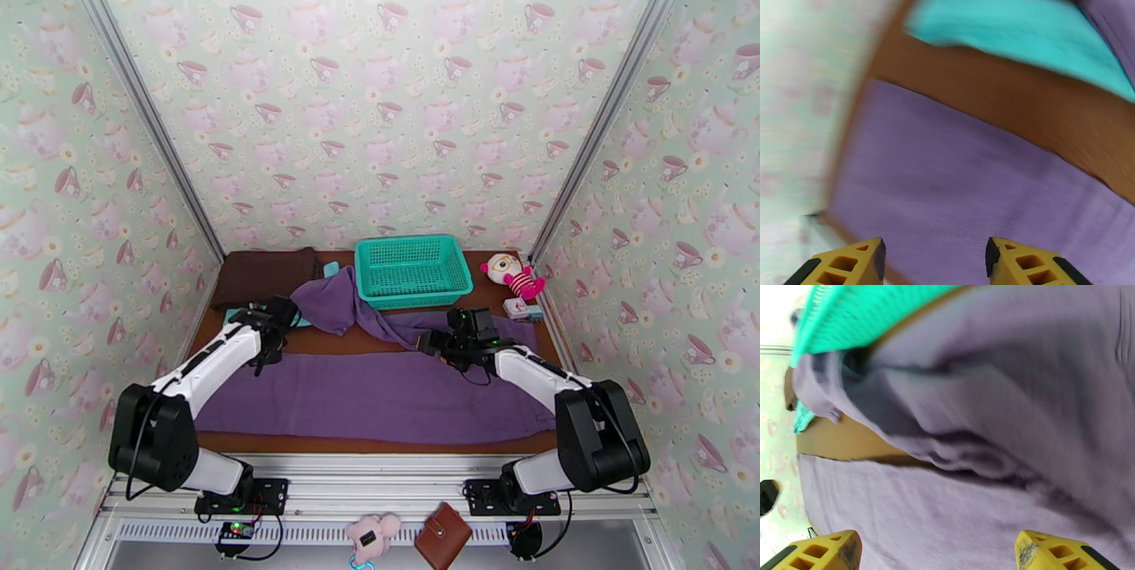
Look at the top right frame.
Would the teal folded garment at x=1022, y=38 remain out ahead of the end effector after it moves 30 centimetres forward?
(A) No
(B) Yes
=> A
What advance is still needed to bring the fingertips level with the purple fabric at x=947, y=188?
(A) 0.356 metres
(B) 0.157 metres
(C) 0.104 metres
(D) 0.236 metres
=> C
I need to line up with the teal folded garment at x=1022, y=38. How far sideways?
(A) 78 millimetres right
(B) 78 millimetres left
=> A
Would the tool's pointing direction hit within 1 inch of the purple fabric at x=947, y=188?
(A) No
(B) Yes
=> A
